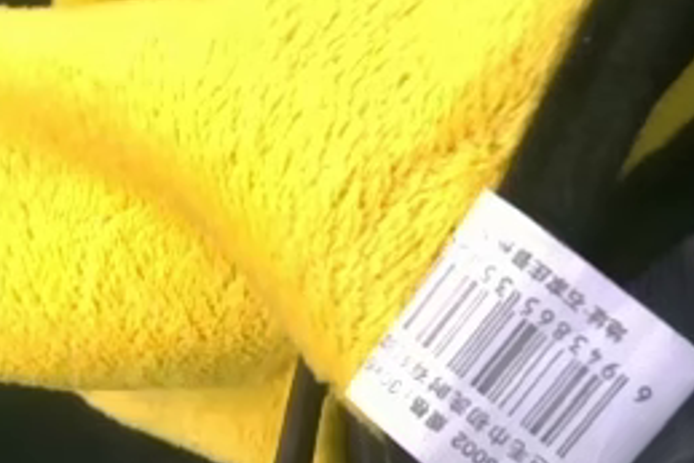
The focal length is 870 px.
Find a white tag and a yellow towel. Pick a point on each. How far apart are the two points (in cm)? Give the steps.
White tag: pixel (526, 378), depth ≈ 7.8 cm
Yellow towel: pixel (204, 145), depth ≈ 10.6 cm
Gap in the image plane ≈ 4.3 cm
Depth gap = 10.6 − 7.8 = 2.8 cm
Straight-line distance = √(gap in the image plane² + depth gap²) = √(4.3² + 2.8²) = 5.1 cm
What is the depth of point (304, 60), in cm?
10.0
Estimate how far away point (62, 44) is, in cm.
12.0
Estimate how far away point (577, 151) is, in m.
0.085
